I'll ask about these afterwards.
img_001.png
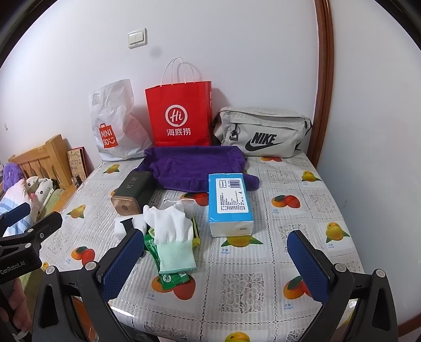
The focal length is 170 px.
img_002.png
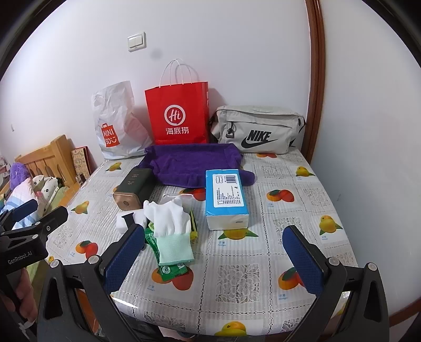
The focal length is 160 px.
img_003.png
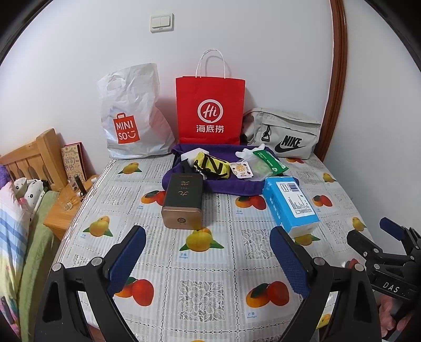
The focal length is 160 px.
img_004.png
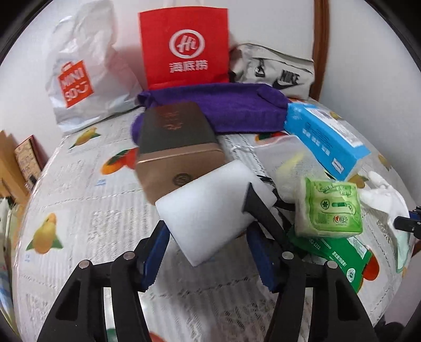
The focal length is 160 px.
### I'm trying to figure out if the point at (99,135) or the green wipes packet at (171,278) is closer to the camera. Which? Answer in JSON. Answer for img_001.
{"answer": "green wipes packet at (171,278)"}

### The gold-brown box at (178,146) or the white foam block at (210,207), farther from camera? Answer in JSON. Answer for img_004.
{"answer": "gold-brown box"}

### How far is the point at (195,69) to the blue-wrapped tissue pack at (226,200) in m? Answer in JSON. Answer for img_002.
{"answer_m": 0.568}

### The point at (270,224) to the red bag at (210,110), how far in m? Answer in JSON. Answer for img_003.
{"answer_m": 0.399}

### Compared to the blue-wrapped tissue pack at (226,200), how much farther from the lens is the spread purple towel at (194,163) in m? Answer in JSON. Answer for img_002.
{"answer_m": 0.227}

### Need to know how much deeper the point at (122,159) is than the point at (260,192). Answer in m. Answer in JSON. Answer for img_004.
{"answer_m": 0.098}

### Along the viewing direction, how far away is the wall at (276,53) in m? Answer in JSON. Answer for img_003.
{"answer_m": 0.460}

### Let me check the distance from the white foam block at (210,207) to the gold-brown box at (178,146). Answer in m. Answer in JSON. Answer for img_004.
{"answer_m": 0.061}

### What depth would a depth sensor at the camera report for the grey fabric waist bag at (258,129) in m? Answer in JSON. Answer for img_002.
{"answer_m": 0.577}

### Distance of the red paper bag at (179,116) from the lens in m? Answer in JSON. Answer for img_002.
{"answer_m": 0.579}

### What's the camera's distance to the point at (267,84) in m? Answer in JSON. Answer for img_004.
{"answer_m": 0.391}

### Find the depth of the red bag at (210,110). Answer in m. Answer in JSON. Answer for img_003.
{"answer_m": 0.508}

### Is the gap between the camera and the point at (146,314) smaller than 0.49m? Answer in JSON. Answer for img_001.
{"answer": true}

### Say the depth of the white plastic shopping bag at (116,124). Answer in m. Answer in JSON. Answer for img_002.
{"answer_m": 0.515}

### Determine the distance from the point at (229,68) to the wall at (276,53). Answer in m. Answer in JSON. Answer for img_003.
{"answer_m": 0.222}

